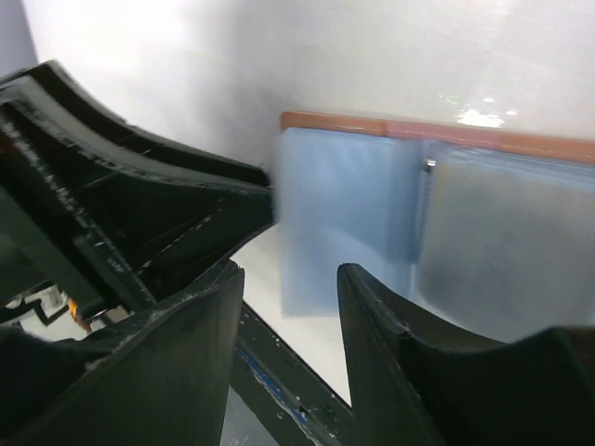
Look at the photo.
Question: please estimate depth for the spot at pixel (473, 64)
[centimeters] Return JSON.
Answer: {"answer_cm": 11.5}

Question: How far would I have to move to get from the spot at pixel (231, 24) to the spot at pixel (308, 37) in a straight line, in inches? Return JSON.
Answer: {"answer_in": 2.1}

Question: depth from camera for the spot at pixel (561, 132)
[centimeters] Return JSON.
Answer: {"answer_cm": 10.5}

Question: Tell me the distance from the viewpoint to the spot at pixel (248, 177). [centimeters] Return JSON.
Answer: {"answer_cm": 19.4}

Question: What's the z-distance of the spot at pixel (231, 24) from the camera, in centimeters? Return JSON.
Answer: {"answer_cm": 18.7}

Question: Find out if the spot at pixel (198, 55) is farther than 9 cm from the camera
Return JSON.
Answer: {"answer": true}

